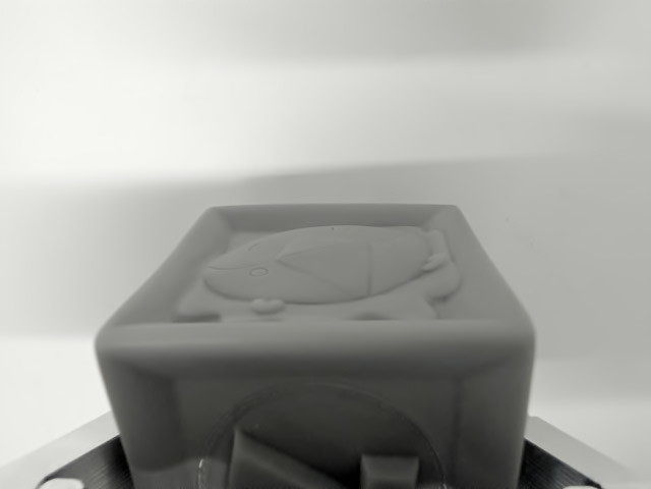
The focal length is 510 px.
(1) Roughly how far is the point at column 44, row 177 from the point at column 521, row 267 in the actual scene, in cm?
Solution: 12.8 centimetres
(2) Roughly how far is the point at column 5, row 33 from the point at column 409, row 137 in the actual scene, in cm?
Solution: 10.1 centimetres
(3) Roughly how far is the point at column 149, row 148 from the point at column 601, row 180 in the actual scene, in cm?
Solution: 11.6 centimetres
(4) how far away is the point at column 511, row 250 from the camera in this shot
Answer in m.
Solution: Around 0.138 metres.
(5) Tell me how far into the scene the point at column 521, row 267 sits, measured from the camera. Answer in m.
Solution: Depth: 0.139 metres.
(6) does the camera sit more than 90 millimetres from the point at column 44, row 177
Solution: Yes.
